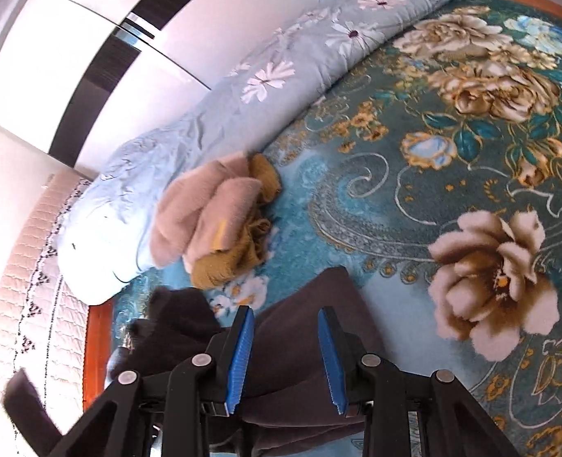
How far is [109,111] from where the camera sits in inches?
49.22

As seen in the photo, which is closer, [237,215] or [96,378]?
[237,215]

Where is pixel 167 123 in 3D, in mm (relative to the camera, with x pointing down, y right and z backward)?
(-717, -763, -1473)

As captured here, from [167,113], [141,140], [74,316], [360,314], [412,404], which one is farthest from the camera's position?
[167,113]

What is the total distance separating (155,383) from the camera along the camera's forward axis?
0.065 m

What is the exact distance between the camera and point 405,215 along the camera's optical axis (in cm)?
27.9

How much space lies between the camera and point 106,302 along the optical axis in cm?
90.9

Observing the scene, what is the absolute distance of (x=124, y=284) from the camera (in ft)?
2.643

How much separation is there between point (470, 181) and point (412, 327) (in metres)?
0.183

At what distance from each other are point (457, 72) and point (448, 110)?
0.364ft

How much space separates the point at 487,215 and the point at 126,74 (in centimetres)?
181.0

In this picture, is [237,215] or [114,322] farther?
[114,322]

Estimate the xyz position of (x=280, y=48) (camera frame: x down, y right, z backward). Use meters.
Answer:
(-0.594, -0.004, -0.674)

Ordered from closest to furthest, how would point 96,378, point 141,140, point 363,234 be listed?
point 363,234 < point 96,378 < point 141,140

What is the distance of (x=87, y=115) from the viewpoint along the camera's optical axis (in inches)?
47.73

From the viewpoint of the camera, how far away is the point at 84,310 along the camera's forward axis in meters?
0.789

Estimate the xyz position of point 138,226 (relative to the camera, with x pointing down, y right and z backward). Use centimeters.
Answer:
(-1.2, -44.5, -70.1)

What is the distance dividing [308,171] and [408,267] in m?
0.252

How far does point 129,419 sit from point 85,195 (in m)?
1.079

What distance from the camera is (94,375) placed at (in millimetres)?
657

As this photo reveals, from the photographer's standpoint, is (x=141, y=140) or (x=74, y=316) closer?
(x=74, y=316)

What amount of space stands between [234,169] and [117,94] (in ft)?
4.711

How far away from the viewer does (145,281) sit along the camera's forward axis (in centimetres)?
77.6
